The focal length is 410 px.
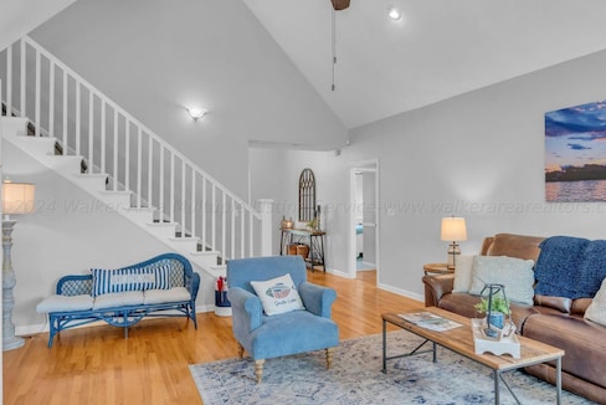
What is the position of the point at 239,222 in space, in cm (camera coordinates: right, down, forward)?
(-93, 30, 611)

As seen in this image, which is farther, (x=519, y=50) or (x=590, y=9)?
(x=519, y=50)

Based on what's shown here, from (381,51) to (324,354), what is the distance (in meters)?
3.61

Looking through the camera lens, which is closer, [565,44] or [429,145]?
[565,44]

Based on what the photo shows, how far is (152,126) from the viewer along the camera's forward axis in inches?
224

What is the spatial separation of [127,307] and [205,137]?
2.75 metres

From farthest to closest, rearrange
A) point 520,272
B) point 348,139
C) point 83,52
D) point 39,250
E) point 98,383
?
point 348,139
point 83,52
point 39,250
point 520,272
point 98,383

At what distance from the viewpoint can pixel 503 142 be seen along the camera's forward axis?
4.41 meters

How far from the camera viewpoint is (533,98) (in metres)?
4.09

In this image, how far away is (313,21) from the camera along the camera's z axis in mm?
5399

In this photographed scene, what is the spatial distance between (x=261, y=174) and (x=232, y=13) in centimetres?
425

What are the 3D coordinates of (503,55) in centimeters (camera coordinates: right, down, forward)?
(201, -147, 411)

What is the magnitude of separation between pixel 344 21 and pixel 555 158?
2.84 meters

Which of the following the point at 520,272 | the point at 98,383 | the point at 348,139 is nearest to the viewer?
the point at 98,383

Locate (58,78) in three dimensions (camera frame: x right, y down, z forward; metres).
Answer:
(-2.98, -1.51, 5.18)

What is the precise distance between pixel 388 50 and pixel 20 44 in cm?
410

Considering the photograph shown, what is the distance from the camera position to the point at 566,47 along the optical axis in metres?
3.66

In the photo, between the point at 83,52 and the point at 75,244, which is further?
the point at 83,52

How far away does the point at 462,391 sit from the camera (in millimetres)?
2776

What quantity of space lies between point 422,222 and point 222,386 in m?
3.52

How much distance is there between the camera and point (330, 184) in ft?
25.2

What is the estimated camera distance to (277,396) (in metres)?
2.77

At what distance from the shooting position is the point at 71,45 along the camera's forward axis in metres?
5.26
